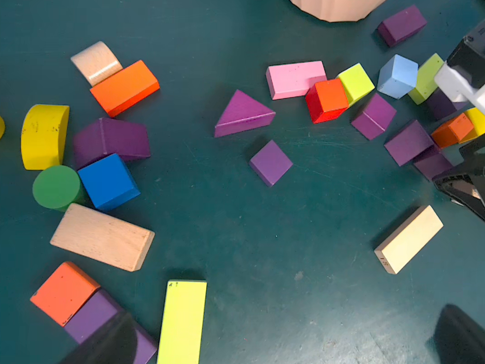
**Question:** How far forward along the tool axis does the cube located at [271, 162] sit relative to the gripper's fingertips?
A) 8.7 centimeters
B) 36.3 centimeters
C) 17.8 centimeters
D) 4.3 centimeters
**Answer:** C

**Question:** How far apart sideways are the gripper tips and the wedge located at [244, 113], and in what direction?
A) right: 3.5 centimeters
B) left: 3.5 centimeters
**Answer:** B

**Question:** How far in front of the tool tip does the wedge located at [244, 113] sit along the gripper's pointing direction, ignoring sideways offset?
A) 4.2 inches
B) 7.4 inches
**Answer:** B

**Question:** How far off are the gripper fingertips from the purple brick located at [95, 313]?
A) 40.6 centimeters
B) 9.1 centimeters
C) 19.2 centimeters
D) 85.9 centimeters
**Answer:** C

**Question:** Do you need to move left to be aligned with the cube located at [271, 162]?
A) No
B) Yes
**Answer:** B

